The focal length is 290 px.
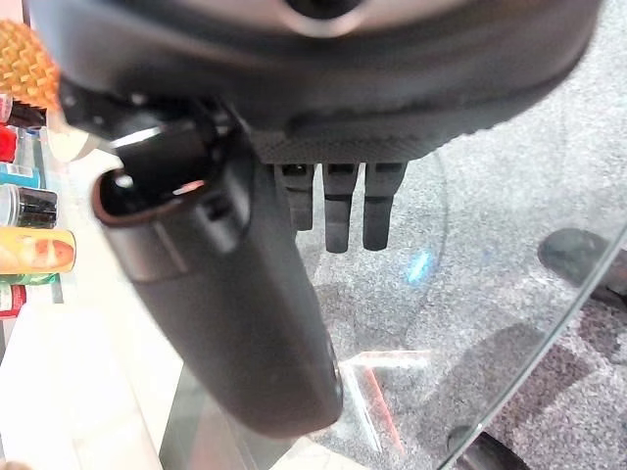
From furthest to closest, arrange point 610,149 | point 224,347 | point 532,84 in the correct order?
point 610,149, point 224,347, point 532,84

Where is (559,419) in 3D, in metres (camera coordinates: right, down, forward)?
(0.365, 0.258, 0.432)

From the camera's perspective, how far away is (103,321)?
0.360 meters

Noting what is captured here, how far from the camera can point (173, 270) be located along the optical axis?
61 millimetres

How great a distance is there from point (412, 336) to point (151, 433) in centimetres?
41.9

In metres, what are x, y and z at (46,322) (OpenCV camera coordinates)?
(-0.295, 0.086, 0.327)

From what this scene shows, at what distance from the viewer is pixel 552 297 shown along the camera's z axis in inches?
17.70

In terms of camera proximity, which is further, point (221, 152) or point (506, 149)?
point (506, 149)

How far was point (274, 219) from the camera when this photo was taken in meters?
0.072

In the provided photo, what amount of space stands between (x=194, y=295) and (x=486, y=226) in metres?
0.534

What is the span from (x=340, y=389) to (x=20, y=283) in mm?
598

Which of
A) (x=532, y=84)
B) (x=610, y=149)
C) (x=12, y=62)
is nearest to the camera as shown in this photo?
(x=532, y=84)

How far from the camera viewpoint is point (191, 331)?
0.071 meters

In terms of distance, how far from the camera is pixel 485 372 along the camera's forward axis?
1.572ft

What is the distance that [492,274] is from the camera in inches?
19.08

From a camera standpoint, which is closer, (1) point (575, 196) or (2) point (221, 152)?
(2) point (221, 152)

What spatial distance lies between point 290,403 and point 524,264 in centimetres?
51.2

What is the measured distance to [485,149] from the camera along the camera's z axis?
497mm

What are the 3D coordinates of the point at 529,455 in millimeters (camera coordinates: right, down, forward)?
(332, 322, 447)

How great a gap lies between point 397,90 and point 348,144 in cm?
1.8

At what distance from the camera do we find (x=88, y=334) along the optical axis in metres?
0.340

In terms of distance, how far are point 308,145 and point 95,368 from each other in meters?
0.375

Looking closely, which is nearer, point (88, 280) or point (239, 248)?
point (239, 248)
